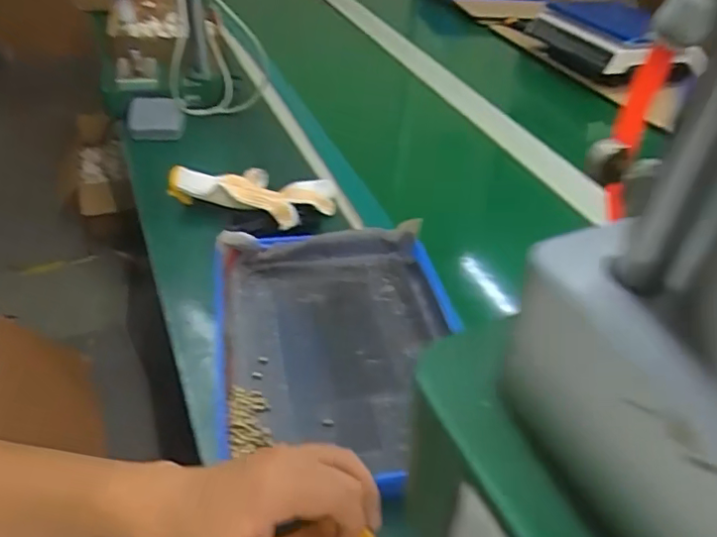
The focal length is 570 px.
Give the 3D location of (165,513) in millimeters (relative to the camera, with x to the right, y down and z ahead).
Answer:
(-119, 152, 359)

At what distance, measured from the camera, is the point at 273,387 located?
547mm

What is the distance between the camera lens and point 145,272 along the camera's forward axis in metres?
1.546

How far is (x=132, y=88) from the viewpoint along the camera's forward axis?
38.10 inches

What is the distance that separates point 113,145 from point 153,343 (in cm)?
74.6

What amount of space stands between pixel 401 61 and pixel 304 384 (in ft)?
3.327

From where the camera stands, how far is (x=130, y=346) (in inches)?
61.31

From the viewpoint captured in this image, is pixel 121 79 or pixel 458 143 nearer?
pixel 121 79

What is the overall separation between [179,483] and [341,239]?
36.9cm

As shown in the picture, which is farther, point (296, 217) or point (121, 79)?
point (121, 79)

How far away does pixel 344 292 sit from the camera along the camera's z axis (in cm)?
64.9

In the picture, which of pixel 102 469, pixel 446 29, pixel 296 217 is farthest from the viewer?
pixel 446 29

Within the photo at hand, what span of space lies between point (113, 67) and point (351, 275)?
2.106 feet

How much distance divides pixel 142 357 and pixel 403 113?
3.131ft

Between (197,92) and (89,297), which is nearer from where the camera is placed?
(197,92)

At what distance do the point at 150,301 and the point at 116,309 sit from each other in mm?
127

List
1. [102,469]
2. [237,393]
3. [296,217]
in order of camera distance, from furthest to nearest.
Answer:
[296,217] → [237,393] → [102,469]

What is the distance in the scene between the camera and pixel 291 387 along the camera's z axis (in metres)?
0.547

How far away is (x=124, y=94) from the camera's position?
3.173ft

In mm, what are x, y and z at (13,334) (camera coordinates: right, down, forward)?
(-665, 128, 1151)

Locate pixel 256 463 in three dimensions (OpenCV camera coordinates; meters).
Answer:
(-0.062, 0.119, 0.352)

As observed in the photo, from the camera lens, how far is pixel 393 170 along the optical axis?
1830 mm

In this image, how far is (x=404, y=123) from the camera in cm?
160.3
